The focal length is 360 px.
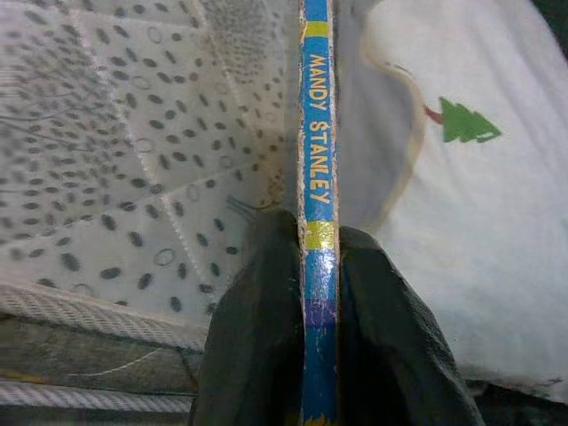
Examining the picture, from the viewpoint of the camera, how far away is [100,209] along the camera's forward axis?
0.514 ft

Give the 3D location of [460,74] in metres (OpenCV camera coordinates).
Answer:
(0.128, -0.103, 0.264)

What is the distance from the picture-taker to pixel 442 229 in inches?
8.69

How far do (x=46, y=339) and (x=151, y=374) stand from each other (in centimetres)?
4.7

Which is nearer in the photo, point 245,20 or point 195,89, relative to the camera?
point 195,89

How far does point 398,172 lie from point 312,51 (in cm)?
16.9

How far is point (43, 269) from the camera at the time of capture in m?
0.14

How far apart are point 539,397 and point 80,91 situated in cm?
35.5

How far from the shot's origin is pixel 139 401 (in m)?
0.17

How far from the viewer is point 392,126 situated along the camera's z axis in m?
0.27

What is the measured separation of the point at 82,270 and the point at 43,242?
0.02 m

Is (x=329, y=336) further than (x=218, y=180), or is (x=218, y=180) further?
(x=218, y=180)

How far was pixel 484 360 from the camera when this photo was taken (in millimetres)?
220

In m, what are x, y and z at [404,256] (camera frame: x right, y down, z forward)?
(0.073, 0.027, 0.223)

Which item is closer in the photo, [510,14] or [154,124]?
[154,124]

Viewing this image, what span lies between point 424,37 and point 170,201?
23.8 cm

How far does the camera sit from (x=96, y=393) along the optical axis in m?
0.15

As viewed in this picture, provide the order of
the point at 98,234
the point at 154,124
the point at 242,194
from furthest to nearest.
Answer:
the point at 242,194, the point at 154,124, the point at 98,234

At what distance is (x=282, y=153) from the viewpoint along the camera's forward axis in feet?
0.84

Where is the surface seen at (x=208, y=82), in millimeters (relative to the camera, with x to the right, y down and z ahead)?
(-48, -81, 224)

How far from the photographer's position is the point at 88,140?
0.16 meters

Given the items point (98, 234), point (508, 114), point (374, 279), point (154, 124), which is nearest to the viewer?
point (374, 279)

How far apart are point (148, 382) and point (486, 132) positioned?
25.2 centimetres
